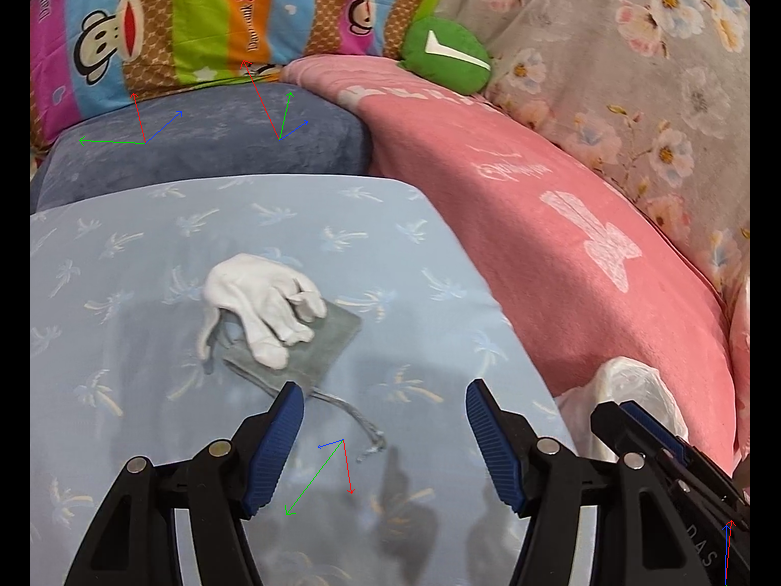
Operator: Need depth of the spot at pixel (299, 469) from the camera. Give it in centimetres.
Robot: approx. 17.5 centimetres
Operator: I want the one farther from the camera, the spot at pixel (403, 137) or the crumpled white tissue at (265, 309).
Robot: the spot at pixel (403, 137)
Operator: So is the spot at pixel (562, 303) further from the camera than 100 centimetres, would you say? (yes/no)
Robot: no
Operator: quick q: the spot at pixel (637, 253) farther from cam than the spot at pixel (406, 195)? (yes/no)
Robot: yes
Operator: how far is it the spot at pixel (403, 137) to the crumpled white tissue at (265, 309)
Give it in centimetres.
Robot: approx. 47.1 centimetres
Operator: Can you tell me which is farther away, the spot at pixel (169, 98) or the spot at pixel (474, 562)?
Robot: the spot at pixel (169, 98)
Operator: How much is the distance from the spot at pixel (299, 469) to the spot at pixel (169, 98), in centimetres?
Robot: approx. 86.0 centimetres
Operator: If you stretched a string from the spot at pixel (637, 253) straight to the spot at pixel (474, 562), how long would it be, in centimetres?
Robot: approx. 63.8 centimetres
